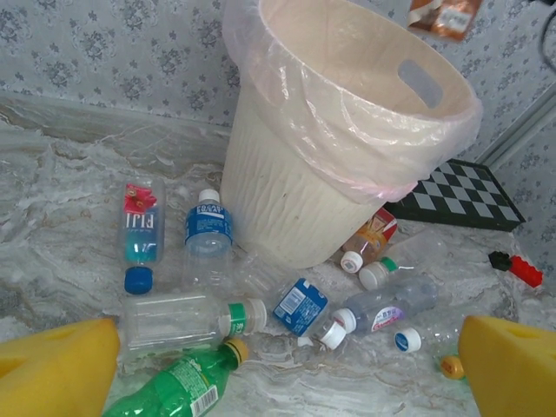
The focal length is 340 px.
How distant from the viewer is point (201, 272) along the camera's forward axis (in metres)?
0.403

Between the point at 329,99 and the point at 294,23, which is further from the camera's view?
the point at 294,23

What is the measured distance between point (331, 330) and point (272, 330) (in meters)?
0.078

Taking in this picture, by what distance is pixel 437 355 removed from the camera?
0.503m

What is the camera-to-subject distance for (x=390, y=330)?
0.506 meters

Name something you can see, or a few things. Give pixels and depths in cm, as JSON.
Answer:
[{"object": "bin", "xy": [278, 174], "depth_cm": 37.4}, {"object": "Fiji bottle", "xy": [142, 230], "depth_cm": 41.2}, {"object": "green bottle", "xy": [174, 382], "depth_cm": 31.8}]

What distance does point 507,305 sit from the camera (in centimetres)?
62.4

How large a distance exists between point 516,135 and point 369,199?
711mm

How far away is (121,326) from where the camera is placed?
1.267 feet

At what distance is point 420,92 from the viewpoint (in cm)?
46.3

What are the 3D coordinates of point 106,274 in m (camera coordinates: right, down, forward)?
(-0.217, 0.081, 0.418)

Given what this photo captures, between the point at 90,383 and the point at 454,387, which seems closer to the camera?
the point at 90,383

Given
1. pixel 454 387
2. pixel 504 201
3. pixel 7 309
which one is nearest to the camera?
pixel 7 309

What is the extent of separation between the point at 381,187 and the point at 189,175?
33.3cm

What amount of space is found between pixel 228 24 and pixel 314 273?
35.6cm

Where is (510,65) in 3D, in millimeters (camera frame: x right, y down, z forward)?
(481, -303, 711)

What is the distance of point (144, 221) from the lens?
1.388ft

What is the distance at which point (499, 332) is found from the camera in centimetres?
7.7
